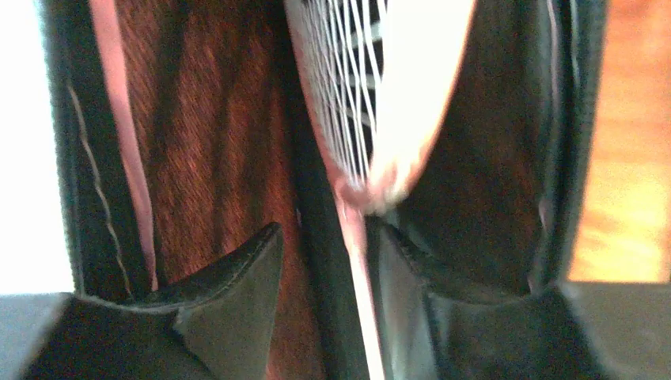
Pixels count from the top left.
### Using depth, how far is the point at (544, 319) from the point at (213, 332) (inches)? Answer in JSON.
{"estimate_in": 2.1}

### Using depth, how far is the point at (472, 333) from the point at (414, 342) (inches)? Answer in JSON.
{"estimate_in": 1.3}

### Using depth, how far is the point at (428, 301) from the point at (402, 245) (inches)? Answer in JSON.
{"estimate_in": 1.7}

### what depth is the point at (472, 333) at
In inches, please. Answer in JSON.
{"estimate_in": 2.0}

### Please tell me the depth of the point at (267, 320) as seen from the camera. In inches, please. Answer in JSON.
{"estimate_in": 4.3}

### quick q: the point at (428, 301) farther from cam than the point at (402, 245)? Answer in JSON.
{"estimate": false}

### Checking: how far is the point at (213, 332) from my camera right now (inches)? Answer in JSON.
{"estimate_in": 2.4}

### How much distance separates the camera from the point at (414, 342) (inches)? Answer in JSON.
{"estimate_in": 3.2}

